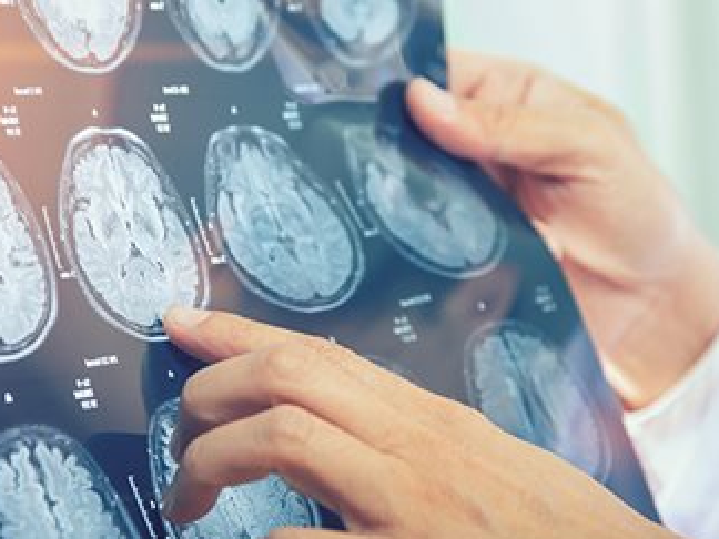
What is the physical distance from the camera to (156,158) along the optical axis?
0.88 metres

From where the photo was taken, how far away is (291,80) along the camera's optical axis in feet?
3.25

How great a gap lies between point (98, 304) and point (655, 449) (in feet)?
2.11

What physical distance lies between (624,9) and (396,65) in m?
1.32

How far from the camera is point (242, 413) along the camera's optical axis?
2.61 feet

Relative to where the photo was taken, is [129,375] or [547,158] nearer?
[129,375]

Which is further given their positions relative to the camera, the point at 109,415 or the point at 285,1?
the point at 285,1

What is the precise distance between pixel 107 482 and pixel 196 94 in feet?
0.85

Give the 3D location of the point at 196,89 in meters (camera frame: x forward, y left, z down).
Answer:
(0.92, 0.10, -0.11)

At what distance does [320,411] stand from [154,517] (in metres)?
0.11

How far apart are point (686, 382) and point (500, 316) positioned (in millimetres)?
322

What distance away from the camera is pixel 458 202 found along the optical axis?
3.58 ft

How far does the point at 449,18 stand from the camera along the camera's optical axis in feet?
6.11

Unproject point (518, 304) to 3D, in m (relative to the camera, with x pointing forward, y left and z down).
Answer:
(1.06, -0.11, 0.02)

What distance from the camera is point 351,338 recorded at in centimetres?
94

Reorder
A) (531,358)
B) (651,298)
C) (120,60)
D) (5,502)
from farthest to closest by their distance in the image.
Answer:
(651,298) → (531,358) → (120,60) → (5,502)

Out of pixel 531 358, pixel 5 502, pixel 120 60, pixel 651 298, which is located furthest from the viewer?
pixel 651 298

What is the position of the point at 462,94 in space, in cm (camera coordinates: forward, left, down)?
(124, -8, -14)

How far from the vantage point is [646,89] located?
238cm

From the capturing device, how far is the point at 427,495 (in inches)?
30.4

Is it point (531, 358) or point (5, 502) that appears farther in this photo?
point (531, 358)

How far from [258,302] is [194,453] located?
16cm

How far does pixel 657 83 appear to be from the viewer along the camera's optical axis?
7.95 ft
